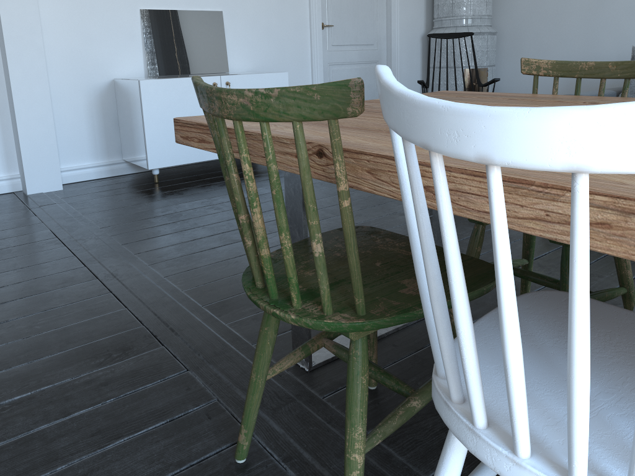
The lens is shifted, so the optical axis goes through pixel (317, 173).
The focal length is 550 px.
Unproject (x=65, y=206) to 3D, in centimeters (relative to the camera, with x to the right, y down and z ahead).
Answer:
(-155, 20, 336)

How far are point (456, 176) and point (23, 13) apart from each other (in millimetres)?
3639

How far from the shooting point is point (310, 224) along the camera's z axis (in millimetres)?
824

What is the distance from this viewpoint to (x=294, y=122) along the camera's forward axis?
766mm

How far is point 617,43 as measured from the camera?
16.3ft

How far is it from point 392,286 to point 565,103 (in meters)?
0.75

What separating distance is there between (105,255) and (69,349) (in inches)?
32.7

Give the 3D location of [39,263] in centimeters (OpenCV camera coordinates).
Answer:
(-122, 40, 241)

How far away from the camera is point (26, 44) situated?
11.6 ft

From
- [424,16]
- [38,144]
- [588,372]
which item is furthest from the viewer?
[424,16]

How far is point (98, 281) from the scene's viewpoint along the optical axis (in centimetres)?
219

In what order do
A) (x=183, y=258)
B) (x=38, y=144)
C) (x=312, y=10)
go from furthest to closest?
(x=312, y=10) → (x=38, y=144) → (x=183, y=258)

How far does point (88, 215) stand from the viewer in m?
3.14

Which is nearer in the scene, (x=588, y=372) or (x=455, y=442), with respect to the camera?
(x=588, y=372)

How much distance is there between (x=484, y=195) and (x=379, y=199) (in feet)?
8.58

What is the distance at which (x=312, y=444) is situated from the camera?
4.01 ft

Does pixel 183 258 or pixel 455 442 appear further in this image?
pixel 183 258

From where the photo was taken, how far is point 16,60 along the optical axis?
3.51 metres

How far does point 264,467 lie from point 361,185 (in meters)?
0.73

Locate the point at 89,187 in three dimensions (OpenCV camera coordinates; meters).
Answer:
(-1.60, 0.10, 3.84)

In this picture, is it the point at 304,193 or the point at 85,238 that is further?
the point at 85,238

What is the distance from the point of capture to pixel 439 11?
5732mm

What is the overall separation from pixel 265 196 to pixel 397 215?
0.92m
